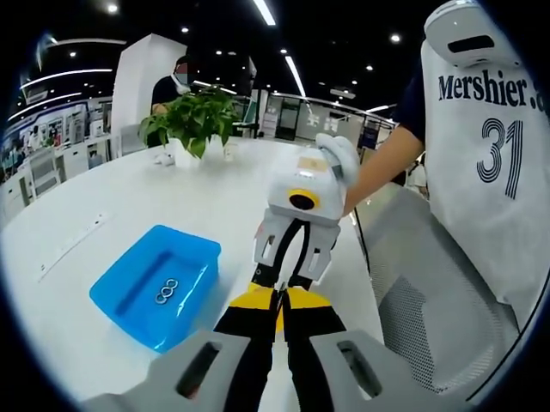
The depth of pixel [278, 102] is 552 centimetres.
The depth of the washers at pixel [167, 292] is 19 centimetres.
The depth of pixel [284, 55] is 297 centimetres.
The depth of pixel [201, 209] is 41 centimetres.
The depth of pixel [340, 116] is 535 centimetres.
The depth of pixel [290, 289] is 11 centimetres.
